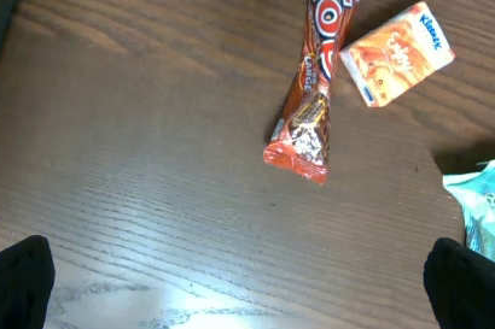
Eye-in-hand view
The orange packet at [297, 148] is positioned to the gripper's right.
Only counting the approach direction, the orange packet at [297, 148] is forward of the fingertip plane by 190mm.
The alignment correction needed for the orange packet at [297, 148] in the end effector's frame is 46mm right and 79mm down.
